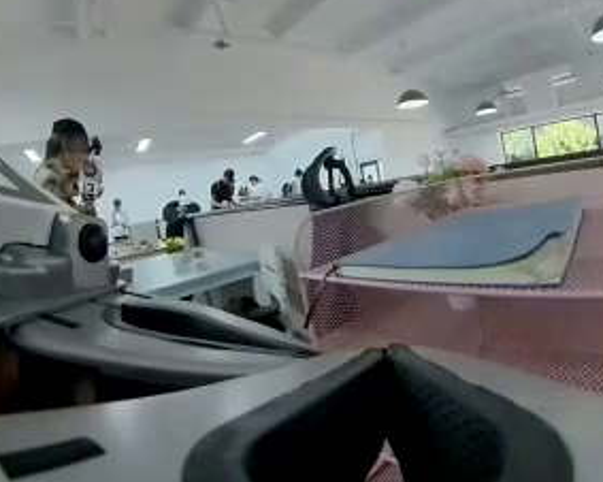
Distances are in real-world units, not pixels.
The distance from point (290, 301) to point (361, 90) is 190.6 inches.
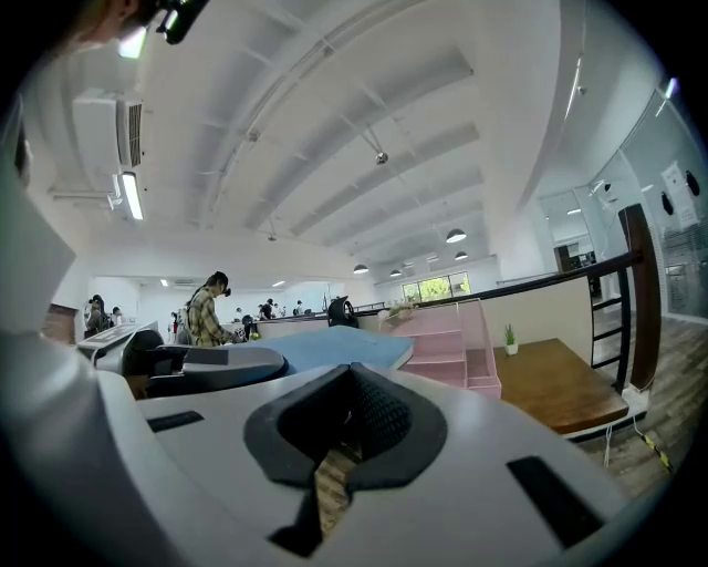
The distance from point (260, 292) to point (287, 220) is 97.8 inches.
